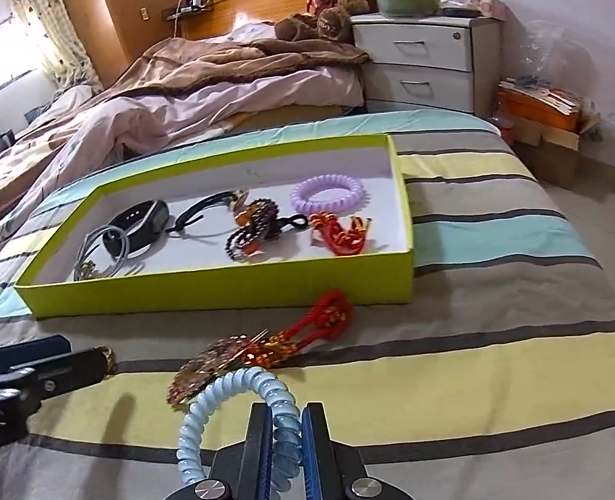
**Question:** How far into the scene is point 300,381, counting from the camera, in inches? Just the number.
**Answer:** 7

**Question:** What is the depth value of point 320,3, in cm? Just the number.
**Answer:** 128

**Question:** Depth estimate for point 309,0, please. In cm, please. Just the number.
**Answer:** 146

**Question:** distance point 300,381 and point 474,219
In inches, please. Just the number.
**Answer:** 6

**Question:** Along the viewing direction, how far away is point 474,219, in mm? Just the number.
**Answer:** 238

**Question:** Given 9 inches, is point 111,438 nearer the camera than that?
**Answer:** Yep.

